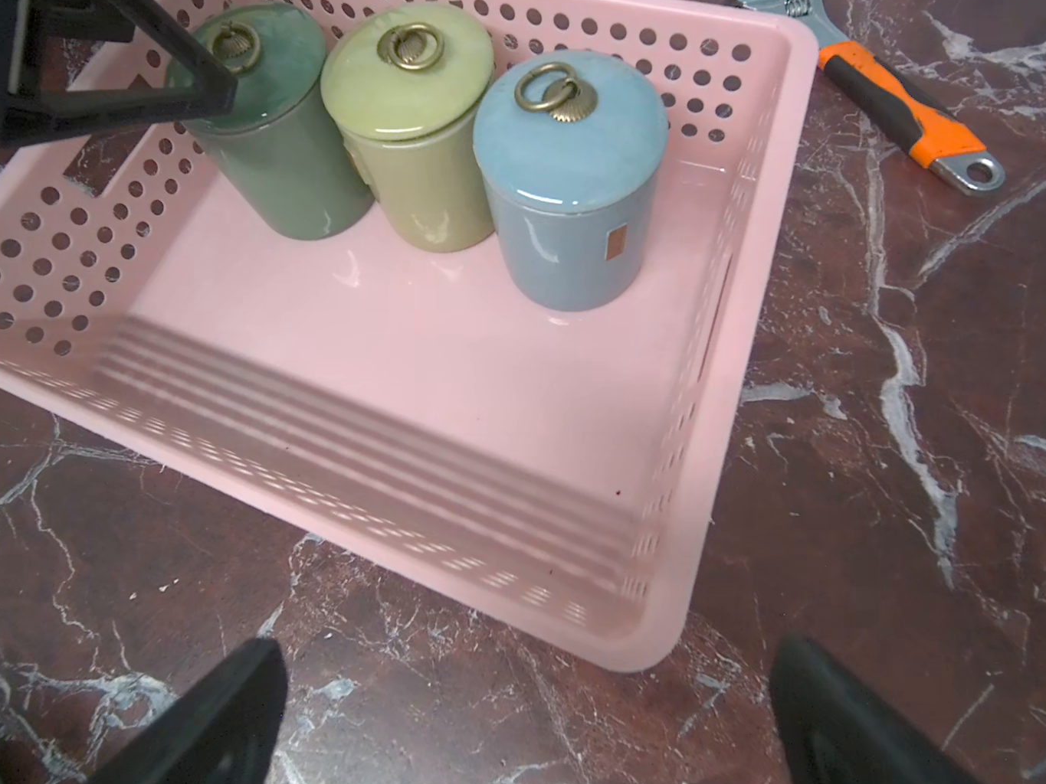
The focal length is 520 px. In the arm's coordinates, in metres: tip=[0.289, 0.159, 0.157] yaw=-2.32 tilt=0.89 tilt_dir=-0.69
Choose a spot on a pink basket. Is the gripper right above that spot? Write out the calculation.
Pink basket: at (493, 442)
Going straight down, the gripper lands at: (543, 647)
Gap right in the image: about -0.028 m
Gap up in the image: about 0.083 m
Image right, in the arm's axes = (cos(yaw), sin(yaw)) = (cos(-2.32), sin(-2.32)) = (-0.681, -0.732)
Image up, in the arm's axes = (-sin(yaw), cos(yaw)) = (0.732, -0.681)
Move = gap right * image right + gap up * image up = -0.028 * (-0.681, -0.732) + 0.083 * (0.732, -0.681) = (0.080, -0.036) m
Goal = tip + move = (0.289, 0.159) + (0.080, -0.036) = (0.369, 0.123) m
Distance to move = sqrt(0.080^2 + (-0.036)^2) = 0.088 m
Lined up (within 0.02 m)? 0.088 >= 0.02, so no
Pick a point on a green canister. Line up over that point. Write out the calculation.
Green canister: at (273, 145)
Going straight down, the gripper lands at: (543, 647)
Gap right in the image: about -0.127 m
Gap up in the image: about 0.199 m
Image right, in the arm's axes = (cos(yaw), sin(yaw)) = (cos(-2.32), sin(-2.32)) = (-0.681, -0.732)
Image up, in the arm's axes = (-sin(yaw), cos(yaw)) = (0.732, -0.681)
Move = gap right * image right + gap up * image up = -0.127 * (-0.681, -0.732) + 0.199 * (0.732, -0.681) = (0.232, -0.043) m
Goal = tip + move = (0.289, 0.159) + (0.232, -0.043) = (0.521, 0.116) m
Distance to move = sqrt(0.232^2 + (-0.043)^2) = 0.236 m
Already lined up (within 0.02 m)? 0.236 >= 0.02, so no
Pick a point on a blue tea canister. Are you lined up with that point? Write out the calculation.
Blue tea canister: at (570, 119)
Going straight down, the gripper lands at: (543, 647)
Gap right in the image: about 0.013 m
Gap up in the image: about 0.174 m
Image right, in the arm's axes = (cos(yaw), sin(yaw)) = (cos(-2.32), sin(-2.32)) = (-0.681, -0.732)
Image up, in the arm's axes = (-sin(yaw), cos(yaw)) = (0.732, -0.681)
Move = gap right * image right + gap up * image up = 0.013 * (-0.681, -0.732) + 0.174 * (0.732, -0.681) = (0.119, -0.128) m
Goal = tip + move = (0.289, 0.159) + (0.119, -0.128) = (0.408, 0.031) m
Distance to move = sqrt(0.119^2 + (-0.128)^2) = 0.175 m
Lined up (within 0.02 m)? 0.175 >= 0.02, so no
